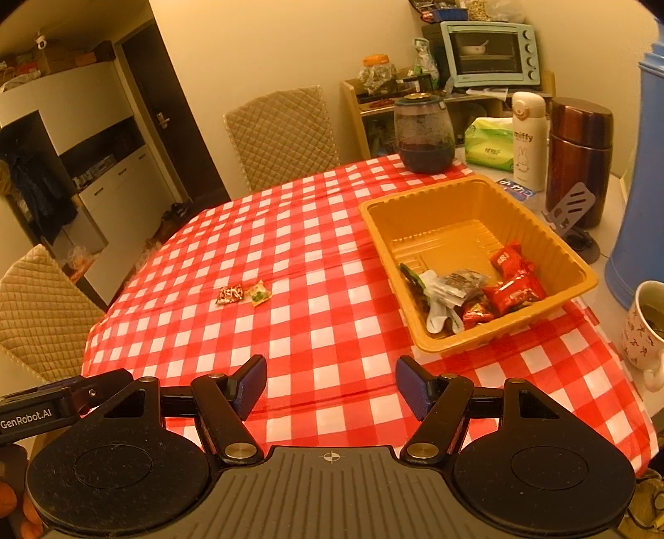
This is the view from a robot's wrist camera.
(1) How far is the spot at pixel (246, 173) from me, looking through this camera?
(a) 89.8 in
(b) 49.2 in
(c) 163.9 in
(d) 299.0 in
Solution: b
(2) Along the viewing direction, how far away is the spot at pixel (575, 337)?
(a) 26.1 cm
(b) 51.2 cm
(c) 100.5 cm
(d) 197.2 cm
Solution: a
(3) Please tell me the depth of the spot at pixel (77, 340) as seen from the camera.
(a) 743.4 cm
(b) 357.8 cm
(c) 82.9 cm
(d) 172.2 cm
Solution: c
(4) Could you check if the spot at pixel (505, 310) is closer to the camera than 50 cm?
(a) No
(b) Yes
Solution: b
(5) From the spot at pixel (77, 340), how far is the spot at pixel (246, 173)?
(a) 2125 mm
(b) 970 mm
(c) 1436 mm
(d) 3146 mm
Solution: b
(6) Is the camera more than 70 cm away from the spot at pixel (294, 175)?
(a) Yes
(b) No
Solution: a
